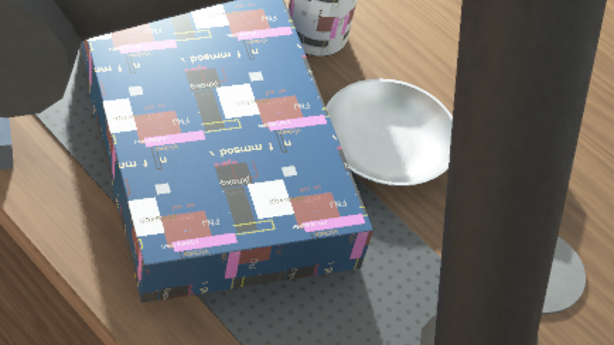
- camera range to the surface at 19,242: 1066 mm
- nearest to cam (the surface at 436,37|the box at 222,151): the box at 222,151
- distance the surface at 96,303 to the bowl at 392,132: 343 mm
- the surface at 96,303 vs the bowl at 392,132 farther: the bowl at 392,132
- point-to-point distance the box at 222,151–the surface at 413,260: 199 mm
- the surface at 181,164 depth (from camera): 1045 mm
